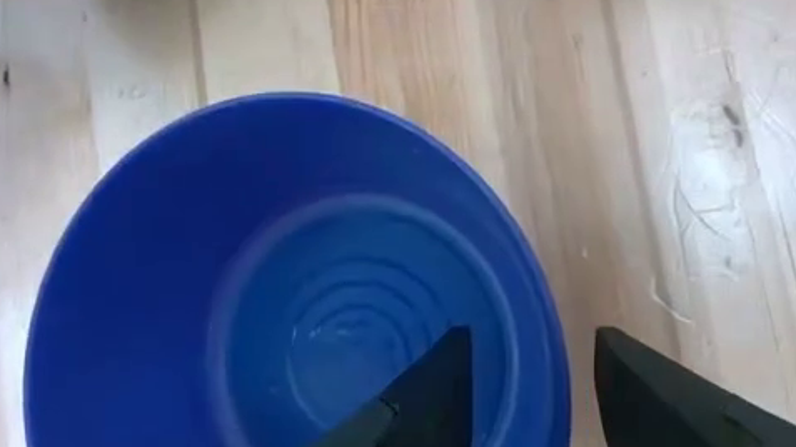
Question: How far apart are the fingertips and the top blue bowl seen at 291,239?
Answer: The separation between the fingertips and the top blue bowl seen at 291,239 measures 7.6 cm.

